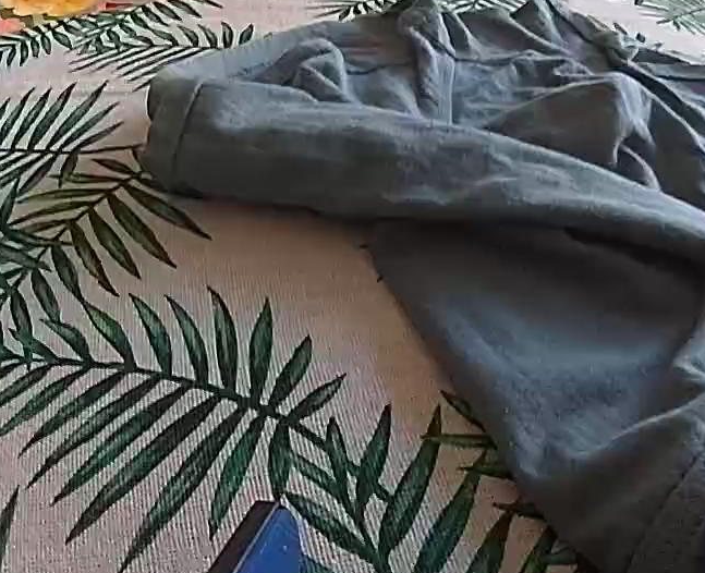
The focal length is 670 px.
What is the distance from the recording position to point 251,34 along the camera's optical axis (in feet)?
1.046

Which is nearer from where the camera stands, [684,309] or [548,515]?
[548,515]

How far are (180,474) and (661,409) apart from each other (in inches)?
4.44

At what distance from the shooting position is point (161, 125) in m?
0.214

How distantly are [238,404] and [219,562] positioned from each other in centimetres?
6.7

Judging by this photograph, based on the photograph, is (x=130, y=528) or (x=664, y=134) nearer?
(x=130, y=528)

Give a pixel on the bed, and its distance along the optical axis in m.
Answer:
(5, 440), 0.150 m

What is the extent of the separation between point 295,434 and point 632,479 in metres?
0.076

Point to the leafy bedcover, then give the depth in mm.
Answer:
[102, 399], 160 mm

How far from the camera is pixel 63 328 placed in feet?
0.581

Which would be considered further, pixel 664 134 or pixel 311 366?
pixel 664 134

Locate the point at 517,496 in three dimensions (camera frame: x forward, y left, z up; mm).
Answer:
(140, -35, -46)

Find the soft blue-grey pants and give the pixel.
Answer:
(581, 202)

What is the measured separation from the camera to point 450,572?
0.417 feet

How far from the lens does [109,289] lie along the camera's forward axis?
0.188 meters

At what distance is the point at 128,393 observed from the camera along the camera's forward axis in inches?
6.34

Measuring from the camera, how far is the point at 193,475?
0.144m

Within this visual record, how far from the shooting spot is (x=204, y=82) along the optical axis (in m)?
0.217

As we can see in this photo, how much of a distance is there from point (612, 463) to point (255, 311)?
0.100 m

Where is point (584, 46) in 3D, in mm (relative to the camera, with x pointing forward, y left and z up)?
(303, -108, 120)
